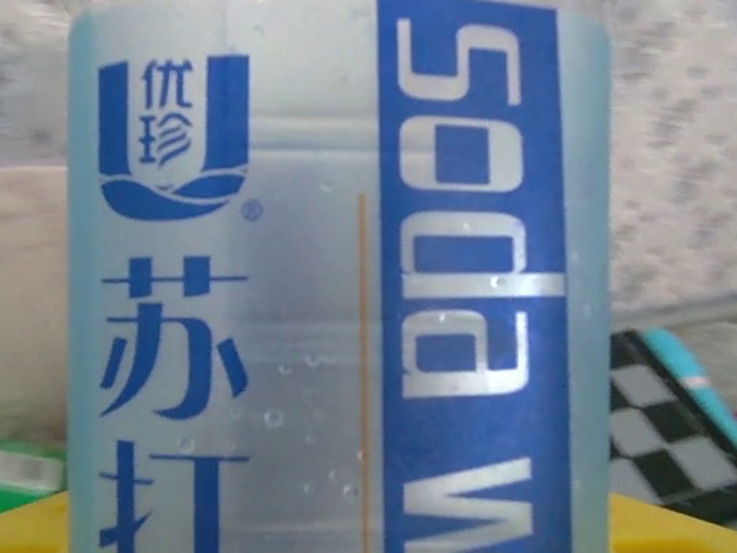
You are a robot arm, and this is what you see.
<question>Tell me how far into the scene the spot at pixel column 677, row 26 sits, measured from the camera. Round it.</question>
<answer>It's about 47 cm away.</answer>
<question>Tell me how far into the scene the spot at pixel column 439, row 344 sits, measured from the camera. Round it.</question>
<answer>It's about 5 cm away.</answer>
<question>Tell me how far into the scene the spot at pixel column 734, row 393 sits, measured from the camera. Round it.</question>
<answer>It's about 63 cm away.</answer>
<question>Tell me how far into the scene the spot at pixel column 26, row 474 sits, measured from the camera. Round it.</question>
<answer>It's about 27 cm away.</answer>
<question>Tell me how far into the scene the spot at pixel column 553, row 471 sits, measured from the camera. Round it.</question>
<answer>It's about 6 cm away.</answer>
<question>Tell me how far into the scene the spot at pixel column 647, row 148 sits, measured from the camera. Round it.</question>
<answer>It's about 55 cm away.</answer>
